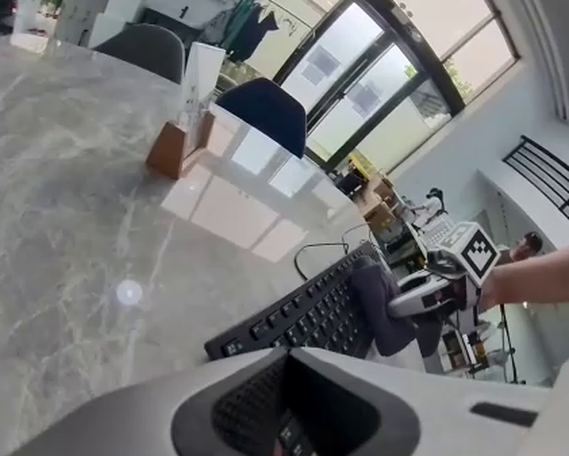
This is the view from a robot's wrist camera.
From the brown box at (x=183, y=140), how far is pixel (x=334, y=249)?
The straight-line distance between the brown box at (x=183, y=140) and pixel (x=334, y=249) is 1.0 feet.
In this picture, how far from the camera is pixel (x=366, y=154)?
Measured from the camera, pixel (x=366, y=154) is 11.2 feet away.
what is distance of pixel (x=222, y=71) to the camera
The photo places pixel (x=222, y=71) at a depth of 8.5 feet.
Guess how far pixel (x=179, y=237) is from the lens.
Measured from the camera, pixel (x=179, y=237) is 0.6 feet away.
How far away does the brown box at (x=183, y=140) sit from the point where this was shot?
The camera sees the brown box at (x=183, y=140) at a depth of 0.7 feet.
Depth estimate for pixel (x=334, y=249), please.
From the viewpoint of this photo, pixel (x=334, y=249) is 1.2 feet away.
